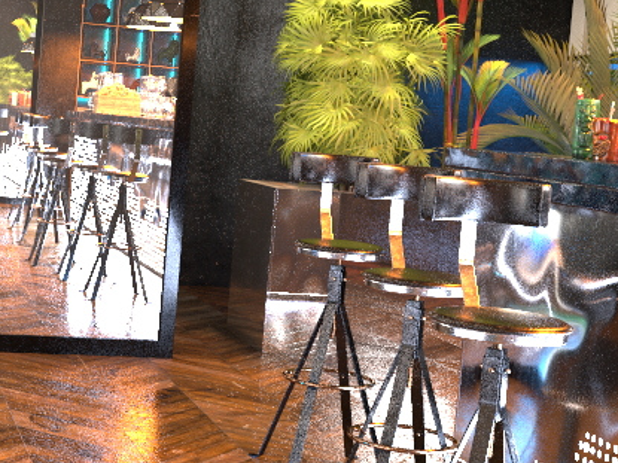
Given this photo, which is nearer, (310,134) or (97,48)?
(97,48)

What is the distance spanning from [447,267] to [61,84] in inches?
91.9

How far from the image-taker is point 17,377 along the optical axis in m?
5.73

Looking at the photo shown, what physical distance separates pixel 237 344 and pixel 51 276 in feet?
4.06

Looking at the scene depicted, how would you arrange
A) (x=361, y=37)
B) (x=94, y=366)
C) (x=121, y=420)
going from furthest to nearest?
1. (x=361, y=37)
2. (x=94, y=366)
3. (x=121, y=420)

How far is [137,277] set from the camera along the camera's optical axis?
6.47 m

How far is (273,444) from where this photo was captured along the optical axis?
16.4ft

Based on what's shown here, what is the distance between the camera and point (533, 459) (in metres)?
4.42

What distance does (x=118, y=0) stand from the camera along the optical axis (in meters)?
6.30

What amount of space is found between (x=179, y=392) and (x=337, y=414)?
0.70 meters

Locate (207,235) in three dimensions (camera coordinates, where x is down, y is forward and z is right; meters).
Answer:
(0.03, 9.40, -0.72)

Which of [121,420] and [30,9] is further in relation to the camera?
[30,9]

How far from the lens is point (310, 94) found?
7025mm

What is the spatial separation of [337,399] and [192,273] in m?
3.61

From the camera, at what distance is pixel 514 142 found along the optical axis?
10090mm

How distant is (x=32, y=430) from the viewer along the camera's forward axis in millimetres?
4826

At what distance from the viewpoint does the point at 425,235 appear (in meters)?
7.16

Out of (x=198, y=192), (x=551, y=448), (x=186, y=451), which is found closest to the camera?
(x=551, y=448)

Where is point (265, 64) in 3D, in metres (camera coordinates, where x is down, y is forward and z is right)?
(-1.19, 9.40, -0.31)

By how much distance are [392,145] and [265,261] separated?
2.94ft

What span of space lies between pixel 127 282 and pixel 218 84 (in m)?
3.15

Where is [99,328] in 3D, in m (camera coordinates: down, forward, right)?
(0.48, 6.43, -1.03)

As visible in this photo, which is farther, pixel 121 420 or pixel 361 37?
pixel 361 37
